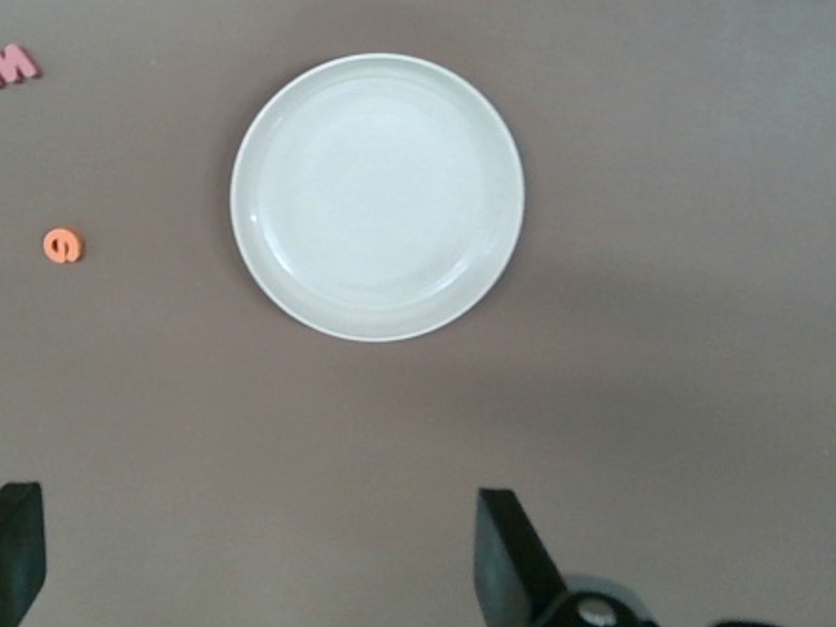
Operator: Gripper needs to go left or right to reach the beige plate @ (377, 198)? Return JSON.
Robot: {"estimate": "right"}
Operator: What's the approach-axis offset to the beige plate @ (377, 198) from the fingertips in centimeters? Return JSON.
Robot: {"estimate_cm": 36.3}
